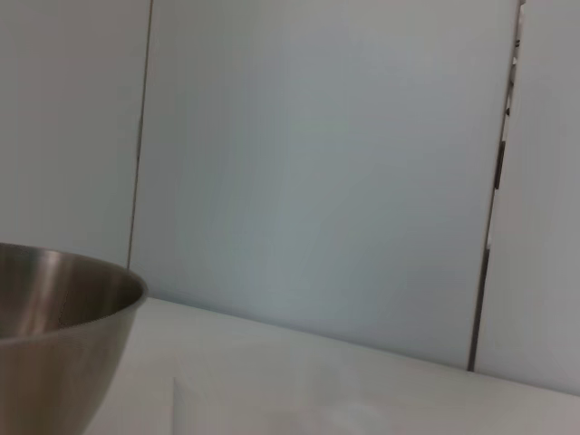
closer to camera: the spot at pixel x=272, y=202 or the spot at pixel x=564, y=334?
the spot at pixel x=564, y=334

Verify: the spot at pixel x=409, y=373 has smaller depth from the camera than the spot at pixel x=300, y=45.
yes

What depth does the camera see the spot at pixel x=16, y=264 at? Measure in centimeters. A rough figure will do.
around 34 centimetres

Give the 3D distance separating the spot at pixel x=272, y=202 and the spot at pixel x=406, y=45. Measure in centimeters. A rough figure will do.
around 21 centimetres

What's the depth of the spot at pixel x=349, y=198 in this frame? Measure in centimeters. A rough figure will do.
around 55 centimetres

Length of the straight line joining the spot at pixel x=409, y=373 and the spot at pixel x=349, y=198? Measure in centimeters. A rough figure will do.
around 18 centimetres

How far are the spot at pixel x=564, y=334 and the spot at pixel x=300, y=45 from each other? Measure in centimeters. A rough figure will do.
around 37 centimetres

